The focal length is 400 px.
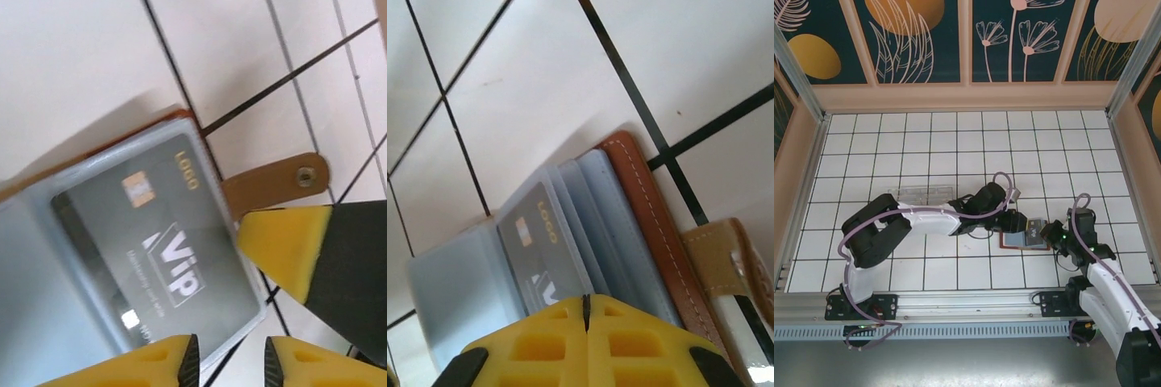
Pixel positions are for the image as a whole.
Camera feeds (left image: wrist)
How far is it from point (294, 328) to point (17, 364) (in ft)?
0.546

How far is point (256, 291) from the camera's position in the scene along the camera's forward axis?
0.195 meters

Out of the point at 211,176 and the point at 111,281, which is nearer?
the point at 111,281

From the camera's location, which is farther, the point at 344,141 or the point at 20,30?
the point at 344,141

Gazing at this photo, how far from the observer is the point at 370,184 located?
1.093 feet

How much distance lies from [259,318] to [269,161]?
0.089 metres

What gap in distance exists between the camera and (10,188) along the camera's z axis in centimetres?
12.9

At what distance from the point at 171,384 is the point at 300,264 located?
77 mm

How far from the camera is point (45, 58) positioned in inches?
5.52

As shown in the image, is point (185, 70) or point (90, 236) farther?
point (185, 70)

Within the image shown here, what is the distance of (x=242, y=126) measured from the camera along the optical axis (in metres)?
0.213

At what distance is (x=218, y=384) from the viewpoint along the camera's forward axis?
0.605 feet

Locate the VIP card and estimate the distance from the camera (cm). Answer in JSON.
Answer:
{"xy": [159, 257], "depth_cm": 15.2}

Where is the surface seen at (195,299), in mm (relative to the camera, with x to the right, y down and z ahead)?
(1, 45, 165)

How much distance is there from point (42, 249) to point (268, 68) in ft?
0.559

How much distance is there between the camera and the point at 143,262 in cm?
14.8

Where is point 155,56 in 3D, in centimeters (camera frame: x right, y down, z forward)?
(-1.6, -5.9, 17.5)

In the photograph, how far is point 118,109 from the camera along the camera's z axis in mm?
159
